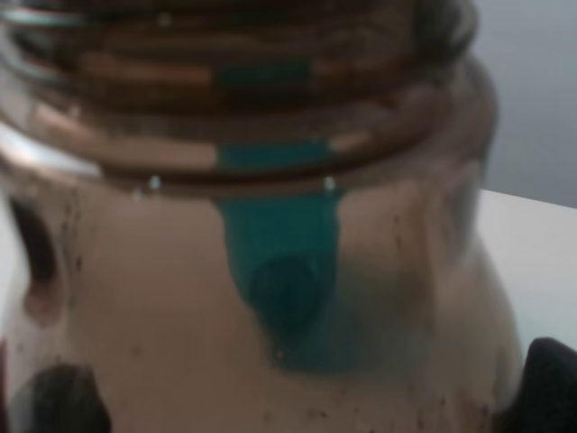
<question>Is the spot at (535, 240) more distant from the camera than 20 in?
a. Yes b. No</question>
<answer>b</answer>
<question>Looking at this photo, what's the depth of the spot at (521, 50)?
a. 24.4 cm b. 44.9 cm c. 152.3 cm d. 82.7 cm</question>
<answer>b</answer>
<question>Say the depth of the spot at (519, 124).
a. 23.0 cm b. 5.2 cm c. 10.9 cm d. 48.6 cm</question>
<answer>d</answer>
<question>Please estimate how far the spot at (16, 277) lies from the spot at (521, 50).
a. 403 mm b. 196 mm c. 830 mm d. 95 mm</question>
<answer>a</answer>
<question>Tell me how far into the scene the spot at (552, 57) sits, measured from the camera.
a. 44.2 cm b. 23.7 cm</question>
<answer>a</answer>
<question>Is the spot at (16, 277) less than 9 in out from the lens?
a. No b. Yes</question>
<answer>a</answer>
